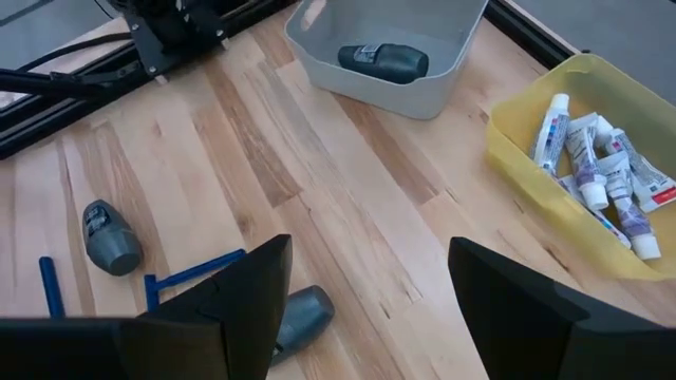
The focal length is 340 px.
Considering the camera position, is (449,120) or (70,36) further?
(70,36)

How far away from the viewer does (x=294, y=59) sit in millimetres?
478

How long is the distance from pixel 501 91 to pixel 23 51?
2.683 m

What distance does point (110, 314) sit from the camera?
36.8 centimetres

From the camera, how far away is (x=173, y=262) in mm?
381

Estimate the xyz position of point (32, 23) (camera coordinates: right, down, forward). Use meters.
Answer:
(-1.878, -1.041, 2.096)

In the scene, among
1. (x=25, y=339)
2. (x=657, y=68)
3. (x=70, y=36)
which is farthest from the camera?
(x=70, y=36)

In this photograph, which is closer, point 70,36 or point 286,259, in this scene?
point 286,259

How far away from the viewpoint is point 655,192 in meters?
0.317

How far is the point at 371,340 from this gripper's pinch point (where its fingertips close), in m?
0.240

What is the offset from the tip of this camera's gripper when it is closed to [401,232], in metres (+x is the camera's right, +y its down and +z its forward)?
(0.055, 0.022, 0.244)

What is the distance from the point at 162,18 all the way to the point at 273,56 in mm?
151

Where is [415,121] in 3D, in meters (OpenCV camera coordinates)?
(0.092, -0.084, 0.405)

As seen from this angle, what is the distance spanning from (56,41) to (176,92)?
2.187m

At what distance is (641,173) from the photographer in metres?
0.321

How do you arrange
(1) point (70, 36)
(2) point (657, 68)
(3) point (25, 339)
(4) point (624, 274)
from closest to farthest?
(3) point (25, 339)
(4) point (624, 274)
(2) point (657, 68)
(1) point (70, 36)

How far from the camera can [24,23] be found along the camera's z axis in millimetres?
2108

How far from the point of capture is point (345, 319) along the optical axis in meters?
0.328

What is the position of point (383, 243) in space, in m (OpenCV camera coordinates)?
(0.047, 0.051, 0.352)

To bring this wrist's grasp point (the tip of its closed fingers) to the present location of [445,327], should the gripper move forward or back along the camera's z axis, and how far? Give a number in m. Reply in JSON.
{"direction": "forward", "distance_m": 0.202}

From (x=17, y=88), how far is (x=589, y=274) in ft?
2.215

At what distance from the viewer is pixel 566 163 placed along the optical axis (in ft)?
1.140

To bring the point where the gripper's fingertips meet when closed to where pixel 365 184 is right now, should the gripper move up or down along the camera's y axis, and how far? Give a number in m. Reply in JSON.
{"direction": "up", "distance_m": 0.028}

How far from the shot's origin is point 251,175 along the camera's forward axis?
0.411m

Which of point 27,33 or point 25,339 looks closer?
point 25,339

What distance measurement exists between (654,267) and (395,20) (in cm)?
38.5
